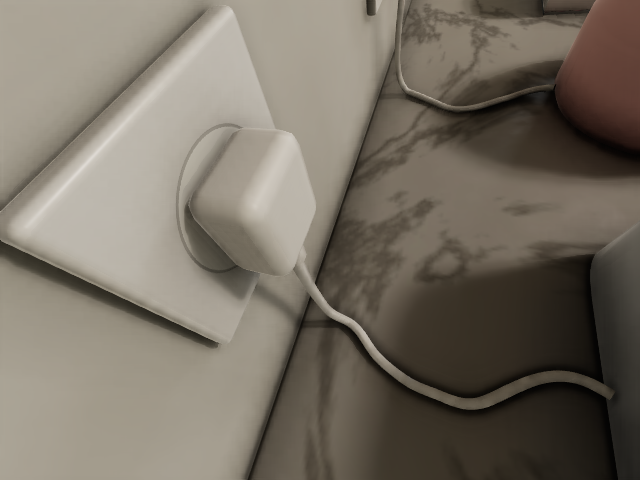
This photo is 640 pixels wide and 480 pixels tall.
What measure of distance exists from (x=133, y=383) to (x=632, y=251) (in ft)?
0.802

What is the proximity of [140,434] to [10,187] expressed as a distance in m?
0.081

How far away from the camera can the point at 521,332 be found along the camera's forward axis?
0.616ft

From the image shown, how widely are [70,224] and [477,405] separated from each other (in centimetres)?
20.4

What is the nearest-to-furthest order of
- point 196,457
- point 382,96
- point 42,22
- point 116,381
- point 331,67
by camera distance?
point 42,22
point 116,381
point 196,457
point 331,67
point 382,96

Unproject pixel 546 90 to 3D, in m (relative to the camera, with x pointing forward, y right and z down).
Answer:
(0.290, 0.229, -0.151)

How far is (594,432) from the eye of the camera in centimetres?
15.6

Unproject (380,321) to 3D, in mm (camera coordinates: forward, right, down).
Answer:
(207, 44, 59)

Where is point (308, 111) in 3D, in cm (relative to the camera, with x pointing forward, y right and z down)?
(16.9, -0.7, -7.6)

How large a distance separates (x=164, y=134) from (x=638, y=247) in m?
0.231

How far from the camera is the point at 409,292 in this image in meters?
0.215

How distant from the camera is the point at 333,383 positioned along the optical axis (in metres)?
0.191

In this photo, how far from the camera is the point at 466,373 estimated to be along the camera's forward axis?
0.594ft

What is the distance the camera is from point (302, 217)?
0.099 m

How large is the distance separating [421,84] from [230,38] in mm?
325

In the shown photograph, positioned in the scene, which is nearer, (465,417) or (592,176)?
(465,417)

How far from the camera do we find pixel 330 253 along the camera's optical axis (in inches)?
9.60

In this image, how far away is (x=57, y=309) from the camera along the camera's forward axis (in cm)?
6.3

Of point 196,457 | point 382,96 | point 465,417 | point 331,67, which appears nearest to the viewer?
point 196,457

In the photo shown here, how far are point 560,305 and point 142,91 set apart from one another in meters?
0.251

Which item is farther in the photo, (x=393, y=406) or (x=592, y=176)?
(x=592, y=176)

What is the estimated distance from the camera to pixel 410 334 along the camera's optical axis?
0.199 meters

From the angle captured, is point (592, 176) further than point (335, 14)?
Yes
